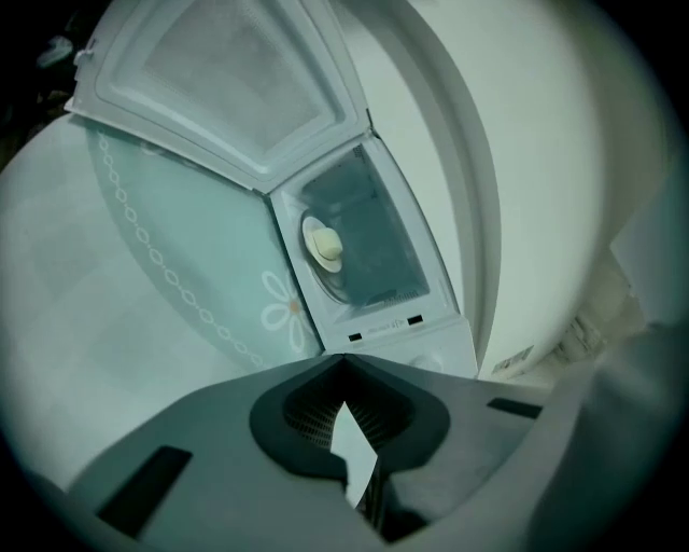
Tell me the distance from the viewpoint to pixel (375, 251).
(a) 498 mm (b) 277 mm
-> a
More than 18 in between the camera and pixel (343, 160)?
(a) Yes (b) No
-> b
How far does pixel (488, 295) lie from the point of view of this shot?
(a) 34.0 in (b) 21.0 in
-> a
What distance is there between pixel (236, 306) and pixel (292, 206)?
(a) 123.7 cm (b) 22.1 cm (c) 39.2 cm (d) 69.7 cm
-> b
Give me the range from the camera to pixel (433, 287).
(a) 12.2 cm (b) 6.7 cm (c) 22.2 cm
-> c
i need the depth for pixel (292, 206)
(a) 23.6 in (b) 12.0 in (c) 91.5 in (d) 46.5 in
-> b
